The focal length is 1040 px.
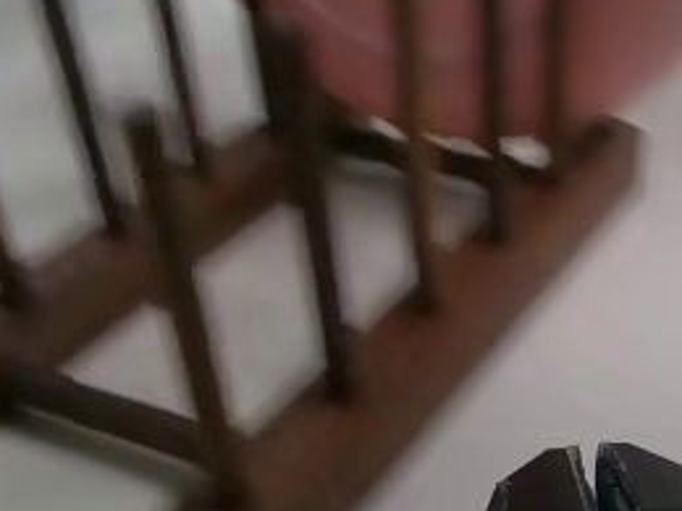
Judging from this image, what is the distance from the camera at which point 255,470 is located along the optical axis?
202mm

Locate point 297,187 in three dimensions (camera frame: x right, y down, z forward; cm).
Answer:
(-0.7, -1.2, 19.7)

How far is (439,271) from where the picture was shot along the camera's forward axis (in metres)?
0.241

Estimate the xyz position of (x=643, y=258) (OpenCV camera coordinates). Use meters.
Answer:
(0.085, 0.000, 0.292)

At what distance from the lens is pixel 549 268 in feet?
0.913

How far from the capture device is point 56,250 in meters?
0.293

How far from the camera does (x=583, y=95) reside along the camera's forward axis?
0.975 feet

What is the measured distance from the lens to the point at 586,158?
12.15 inches

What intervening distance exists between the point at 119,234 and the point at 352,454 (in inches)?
4.57

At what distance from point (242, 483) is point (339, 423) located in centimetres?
2.9

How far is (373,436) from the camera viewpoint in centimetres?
21.3

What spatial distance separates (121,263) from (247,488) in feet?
0.365

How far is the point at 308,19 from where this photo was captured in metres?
0.330

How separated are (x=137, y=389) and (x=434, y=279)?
0.261ft

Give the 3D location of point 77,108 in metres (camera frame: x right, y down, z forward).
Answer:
(-0.064, -0.035, 0.278)

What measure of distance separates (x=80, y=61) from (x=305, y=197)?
0.335 feet

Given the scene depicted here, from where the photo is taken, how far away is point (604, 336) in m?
0.261
